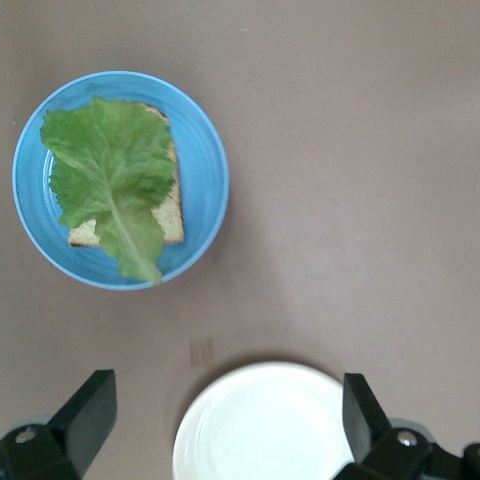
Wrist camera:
Is the cream-white plate located at <266, 430> less than 50 centimeters away from the gripper tips or not? True or false? true
Is the ruffled green lettuce leaf located at <113, 170> less than 10 centimeters away from the gripper tips or not? True or false? false
Is the blue plate located at <204, 170> less than 36 centimeters away from the gripper tips or not? True or false? true
Is the tan bread slice located at <173, 215> less than 50 centimeters away from the gripper tips or not? True or false? true
